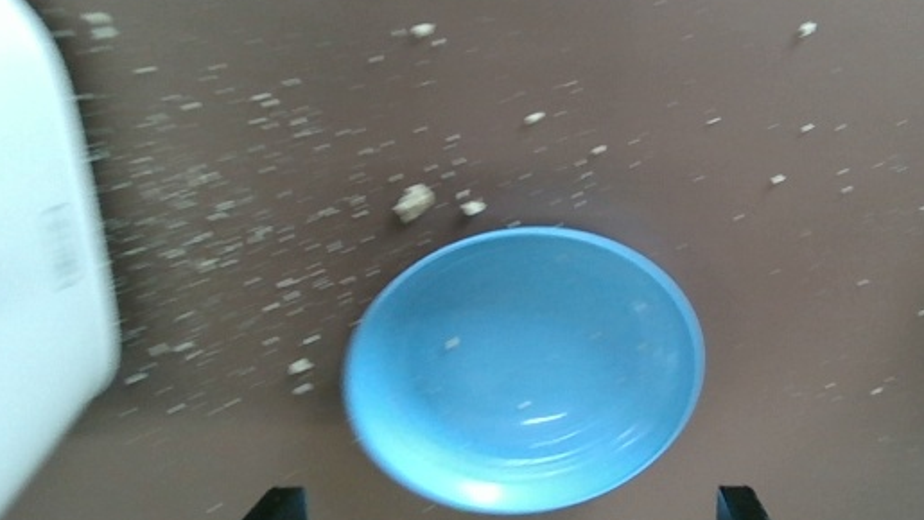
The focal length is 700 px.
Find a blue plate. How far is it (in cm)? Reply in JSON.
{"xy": [526, 366], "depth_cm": 40.8}
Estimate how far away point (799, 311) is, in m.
0.420
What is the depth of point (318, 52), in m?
0.317
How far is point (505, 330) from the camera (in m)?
0.393
